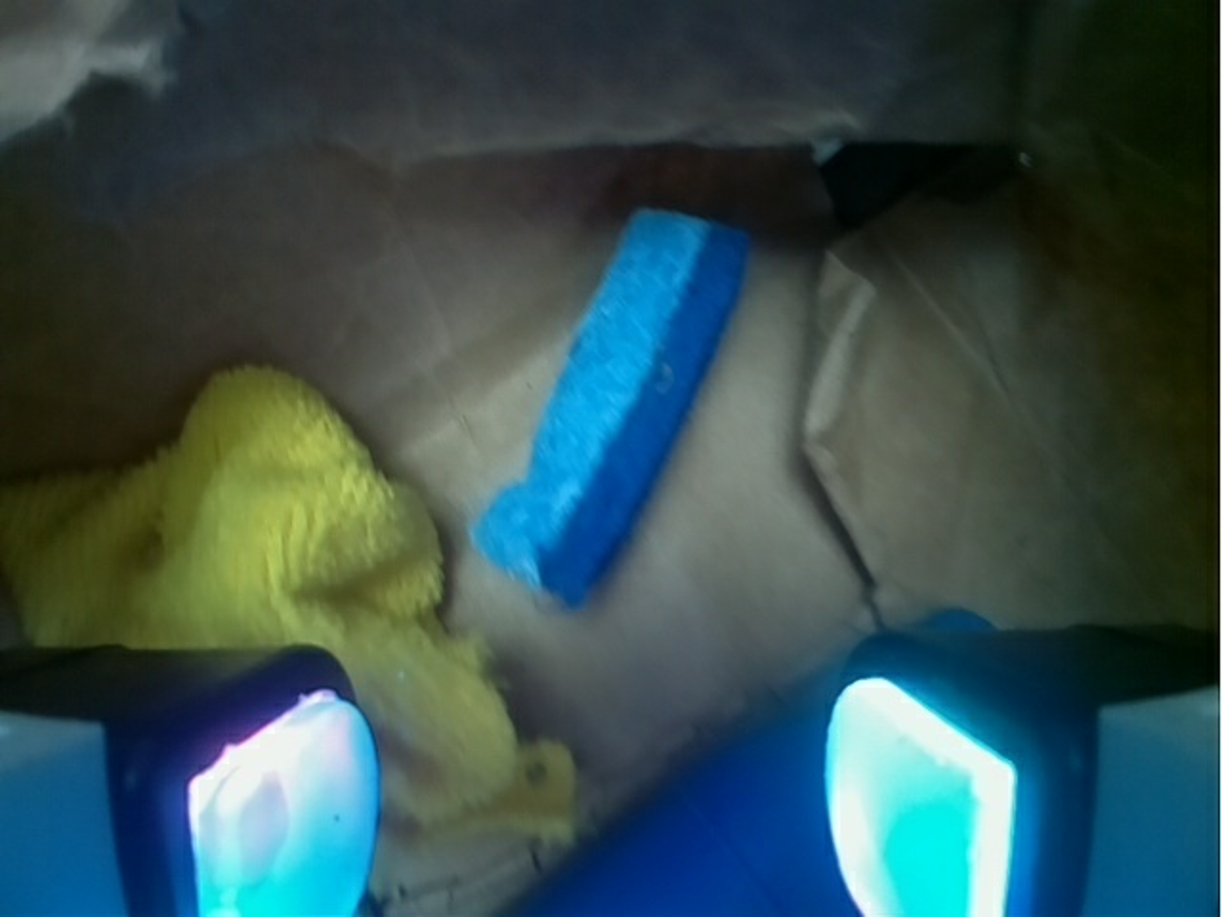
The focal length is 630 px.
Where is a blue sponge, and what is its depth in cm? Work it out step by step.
Pixel: (621, 402)
Edge pixels: (527, 582), (708, 222)
Size in pixels = sqrt((708 - 527)**2 + (582 - 222)**2) = 403 px
True size ~ 6.5 cm
Distance = focal length * true size / size in pixels = 630 * 6.5 / 403 = 10.2 cm
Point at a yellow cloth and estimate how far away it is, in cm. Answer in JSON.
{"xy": [249, 533], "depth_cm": 7.9}
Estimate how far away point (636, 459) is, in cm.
9.6
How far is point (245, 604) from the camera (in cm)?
7.7
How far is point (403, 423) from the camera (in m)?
0.119
